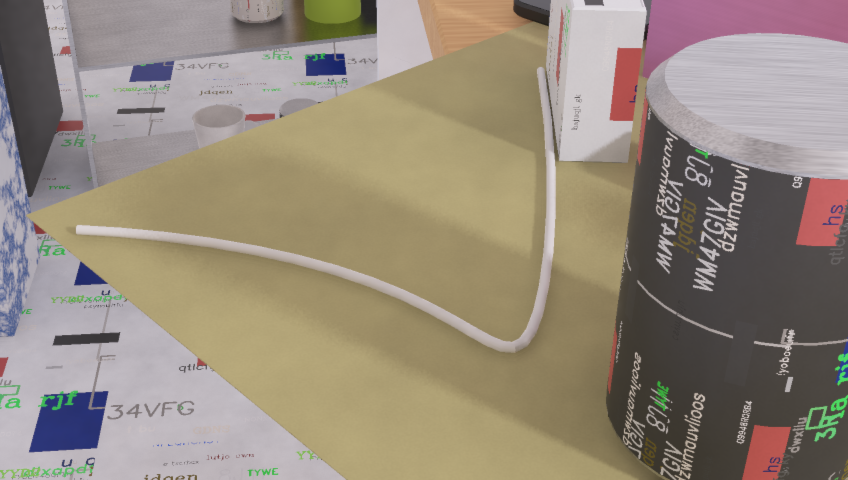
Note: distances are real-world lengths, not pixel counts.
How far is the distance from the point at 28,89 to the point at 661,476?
162.3cm

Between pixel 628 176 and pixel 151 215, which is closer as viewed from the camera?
pixel 151 215

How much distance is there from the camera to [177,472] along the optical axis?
125.9cm

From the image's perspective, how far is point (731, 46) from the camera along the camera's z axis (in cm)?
29.6

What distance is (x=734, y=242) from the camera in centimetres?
26.3

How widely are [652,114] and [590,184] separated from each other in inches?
7.08

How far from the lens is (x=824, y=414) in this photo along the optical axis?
28.7 centimetres

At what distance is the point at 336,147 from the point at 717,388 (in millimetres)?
234

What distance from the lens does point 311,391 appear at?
34.6 centimetres

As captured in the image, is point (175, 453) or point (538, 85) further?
point (175, 453)

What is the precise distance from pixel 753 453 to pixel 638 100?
0.839ft

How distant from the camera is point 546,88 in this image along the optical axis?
0.521 m

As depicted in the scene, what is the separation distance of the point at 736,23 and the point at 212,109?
1374 mm

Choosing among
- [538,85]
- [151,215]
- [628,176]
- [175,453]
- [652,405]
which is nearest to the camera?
[652,405]

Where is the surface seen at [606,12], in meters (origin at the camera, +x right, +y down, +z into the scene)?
(0.070, -0.087, 0.432)

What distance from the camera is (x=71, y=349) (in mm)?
1439

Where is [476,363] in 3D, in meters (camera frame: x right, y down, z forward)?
(0.017, 0.039, 0.358)

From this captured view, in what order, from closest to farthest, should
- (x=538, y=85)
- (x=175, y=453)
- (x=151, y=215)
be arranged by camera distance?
(x=151, y=215), (x=538, y=85), (x=175, y=453)

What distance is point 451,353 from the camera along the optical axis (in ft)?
1.189

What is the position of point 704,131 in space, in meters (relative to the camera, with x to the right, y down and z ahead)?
(0.064, -0.025, 0.259)

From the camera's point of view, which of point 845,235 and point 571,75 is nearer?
point 845,235

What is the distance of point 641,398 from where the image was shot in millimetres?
307

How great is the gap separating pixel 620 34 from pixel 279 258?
0.158m
